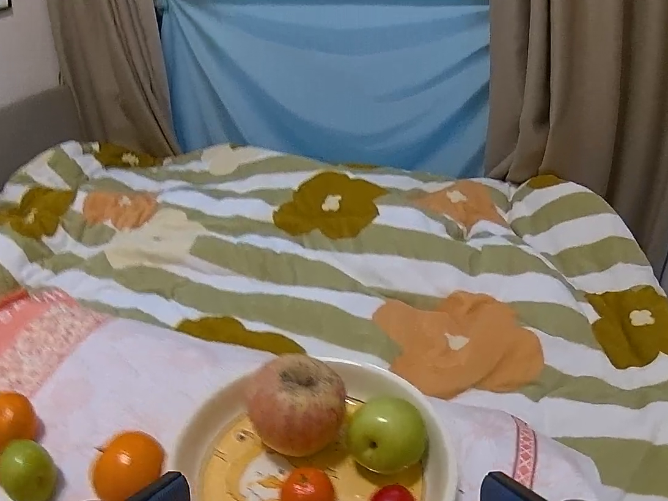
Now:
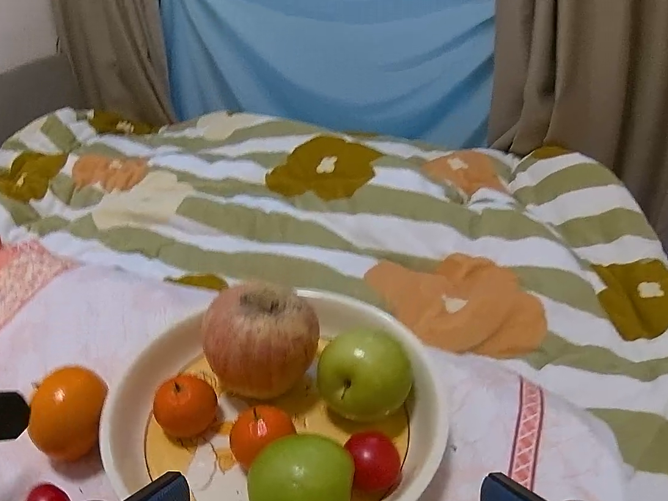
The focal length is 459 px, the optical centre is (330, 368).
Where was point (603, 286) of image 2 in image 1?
[597, 317]
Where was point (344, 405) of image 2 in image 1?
[370, 462]
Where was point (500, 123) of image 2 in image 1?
[497, 151]
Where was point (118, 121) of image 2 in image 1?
[123, 154]
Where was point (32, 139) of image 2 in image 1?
[39, 173]
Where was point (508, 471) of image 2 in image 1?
out of view
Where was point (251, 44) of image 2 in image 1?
[251, 76]
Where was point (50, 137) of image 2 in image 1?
[57, 171]
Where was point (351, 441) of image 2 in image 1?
[377, 493]
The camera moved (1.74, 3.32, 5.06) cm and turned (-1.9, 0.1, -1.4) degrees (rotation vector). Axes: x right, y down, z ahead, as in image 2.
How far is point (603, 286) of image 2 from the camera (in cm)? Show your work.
In image 1: (597, 317)
Lens distortion: too large to triangulate
Estimated depth ≈ 67.2 cm
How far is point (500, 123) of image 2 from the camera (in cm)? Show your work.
In image 1: (497, 151)
Lens distortion: too large to triangulate
Estimated depth ≈ 106.8 cm
